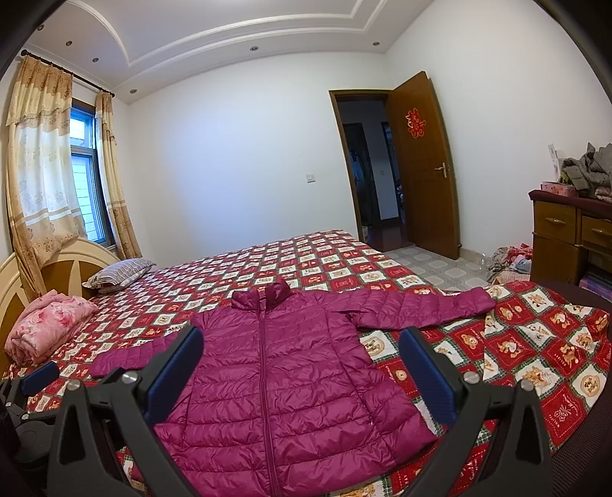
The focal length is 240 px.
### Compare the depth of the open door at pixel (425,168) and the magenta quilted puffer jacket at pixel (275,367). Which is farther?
the open door

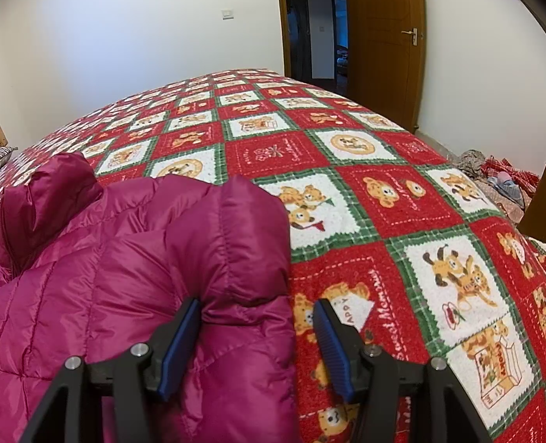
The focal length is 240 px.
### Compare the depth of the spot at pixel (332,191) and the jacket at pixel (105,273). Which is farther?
the spot at pixel (332,191)

